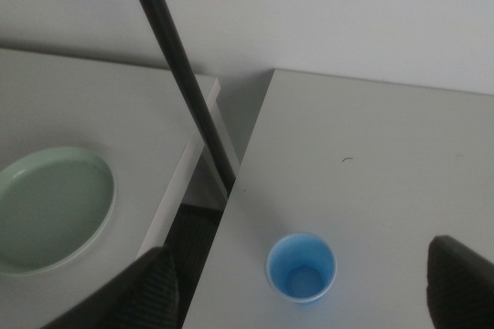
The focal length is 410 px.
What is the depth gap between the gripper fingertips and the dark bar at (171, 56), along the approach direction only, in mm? 324 millimeters
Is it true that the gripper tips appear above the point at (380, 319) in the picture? yes
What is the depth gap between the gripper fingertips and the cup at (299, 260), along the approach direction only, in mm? 312 millimeters
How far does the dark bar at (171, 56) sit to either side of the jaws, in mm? left: 124 millimeters
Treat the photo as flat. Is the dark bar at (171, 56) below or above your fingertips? above
